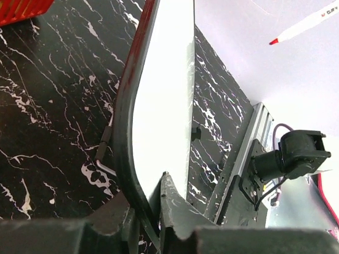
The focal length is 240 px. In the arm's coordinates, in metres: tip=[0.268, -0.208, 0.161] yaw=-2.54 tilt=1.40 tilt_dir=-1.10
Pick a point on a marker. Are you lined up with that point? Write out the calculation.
Marker: at (307, 25)
Spot straight below the gripper: (60, 220)
Offset right in the picture ≈ 0.102 m
Offset up in the picture ≈ 0.141 m
Picture right, in the arm's axes = (cos(yaw), sin(yaw)) = (cos(-2.54), sin(-2.54)) = (-0.824, -0.566)
Picture up, in the arm's axes = (-sin(yaw), cos(yaw)) = (0.566, -0.824)
Move = offset right × picture right + offset up × picture up = 0.102 × (-0.824, -0.566) + 0.141 × (0.566, -0.824) = (-0.004, -0.174) m
New position = tip + move = (0.268, -0.208) + (-0.004, -0.174) = (0.264, -0.382) m
Distance to move = √((-0.004)² + (-0.174)²) = 0.174 m
Lined up (within 0.02 m)? 0.174 ≥ 0.02, so no
